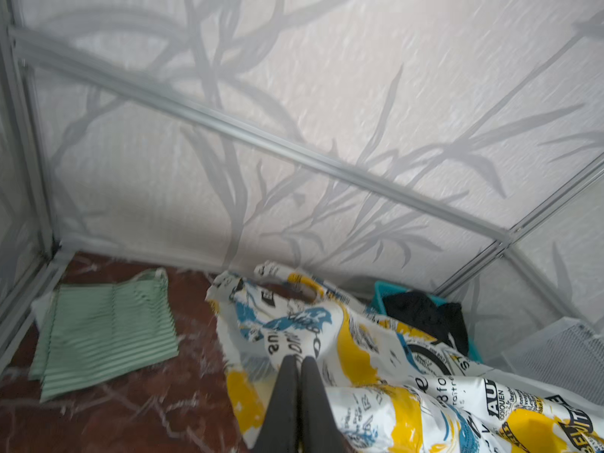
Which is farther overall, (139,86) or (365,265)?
(365,265)

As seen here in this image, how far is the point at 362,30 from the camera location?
1.369 ft

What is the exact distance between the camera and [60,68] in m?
0.375

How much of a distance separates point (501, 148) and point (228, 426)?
0.826m

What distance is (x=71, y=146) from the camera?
0.464 metres

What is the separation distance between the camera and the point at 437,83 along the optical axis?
0.491 meters

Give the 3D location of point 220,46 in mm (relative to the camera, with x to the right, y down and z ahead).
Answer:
(-129, -267, 404)

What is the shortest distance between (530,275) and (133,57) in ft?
3.550

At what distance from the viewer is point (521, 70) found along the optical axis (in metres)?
0.495

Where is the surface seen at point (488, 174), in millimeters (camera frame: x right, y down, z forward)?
(486, -126, 658)

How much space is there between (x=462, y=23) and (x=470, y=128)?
0.678 ft

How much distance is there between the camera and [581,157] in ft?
2.173

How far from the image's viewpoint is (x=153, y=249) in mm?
649

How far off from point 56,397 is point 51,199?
0.346 m

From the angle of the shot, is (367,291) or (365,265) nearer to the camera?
(365,265)

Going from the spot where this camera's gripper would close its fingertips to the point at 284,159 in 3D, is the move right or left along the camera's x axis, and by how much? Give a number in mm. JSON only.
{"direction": "left", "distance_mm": 37}

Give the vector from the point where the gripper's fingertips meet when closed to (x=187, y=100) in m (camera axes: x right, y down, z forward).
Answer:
(-0.199, -0.254, 0.346)

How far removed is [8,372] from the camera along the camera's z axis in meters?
0.406

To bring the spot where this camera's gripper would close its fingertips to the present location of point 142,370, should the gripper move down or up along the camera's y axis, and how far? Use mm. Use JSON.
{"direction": "down", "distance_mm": 203}

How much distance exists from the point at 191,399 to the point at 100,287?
280mm

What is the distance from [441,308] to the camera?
886 mm

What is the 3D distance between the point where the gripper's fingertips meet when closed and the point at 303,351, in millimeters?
24

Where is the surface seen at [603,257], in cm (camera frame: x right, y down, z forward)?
(75.3, 7.2, 62.9)

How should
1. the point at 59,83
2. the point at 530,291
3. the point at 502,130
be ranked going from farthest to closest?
the point at 530,291 > the point at 502,130 > the point at 59,83

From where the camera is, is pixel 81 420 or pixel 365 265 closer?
pixel 81 420

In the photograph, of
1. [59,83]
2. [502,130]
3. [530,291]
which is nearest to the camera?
[59,83]

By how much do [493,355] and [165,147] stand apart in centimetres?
106.9
